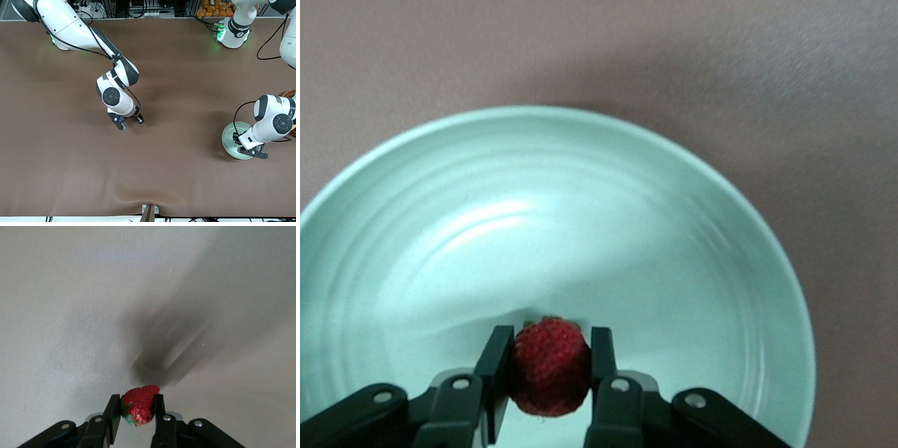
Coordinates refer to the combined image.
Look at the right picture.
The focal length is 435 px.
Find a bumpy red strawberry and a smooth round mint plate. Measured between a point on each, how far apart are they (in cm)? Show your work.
Bumpy red strawberry: at (550, 365), depth: about 13.9 cm
Smooth round mint plate: at (364, 267), depth: about 16.1 cm
Difference in the image plane: about 7.6 cm
Depth difference = 16.1 - 13.9 = 2.2 cm
Straight-line distance = sqrt(difference in the image plane^2 + depth difference^2) = sqrt(7.6^2 + 2.2^2) = 7.9 cm
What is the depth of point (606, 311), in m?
0.169
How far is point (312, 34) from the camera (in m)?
0.158
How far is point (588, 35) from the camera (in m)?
0.159
